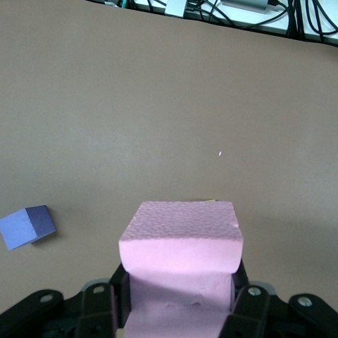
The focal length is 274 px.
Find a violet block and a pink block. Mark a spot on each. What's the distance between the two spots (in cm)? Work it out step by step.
Violet block: pixel (25, 225), depth: about 49.1 cm
Pink block: pixel (181, 240), depth: about 13.0 cm
Gap across the image: about 31.5 cm
Depth gap = 49.1 - 13.0 = 36.1 cm
Distance = sqrt(gap across the image^2 + depth gap^2) = sqrt(31.5^2 + 36.1^2) = 47.9 cm
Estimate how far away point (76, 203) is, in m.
0.55
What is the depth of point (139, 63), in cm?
55.4
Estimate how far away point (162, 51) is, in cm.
55.3
